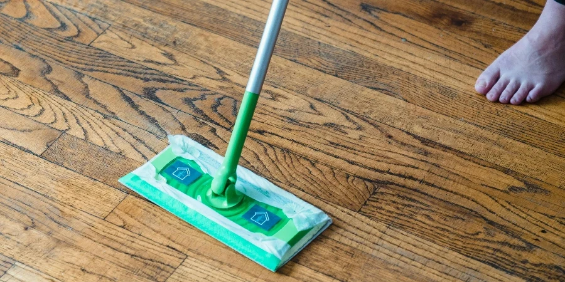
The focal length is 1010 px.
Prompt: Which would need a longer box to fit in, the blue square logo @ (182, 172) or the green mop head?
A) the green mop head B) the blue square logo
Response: A)

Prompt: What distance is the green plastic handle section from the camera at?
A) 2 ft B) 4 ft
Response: B)

